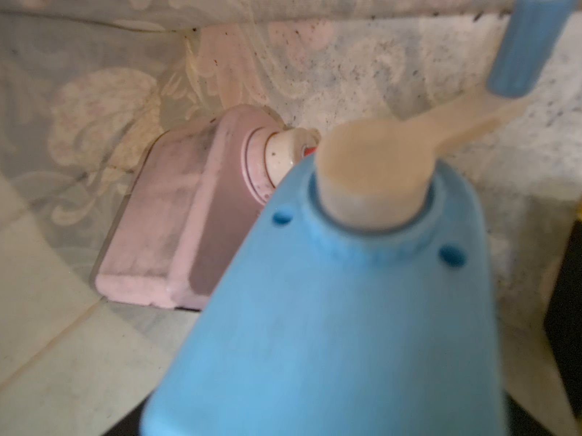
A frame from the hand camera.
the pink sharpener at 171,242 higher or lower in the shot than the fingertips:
higher
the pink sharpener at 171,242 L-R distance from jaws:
left: 55mm
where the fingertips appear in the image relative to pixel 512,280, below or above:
below
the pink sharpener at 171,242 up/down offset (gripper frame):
up: 38mm
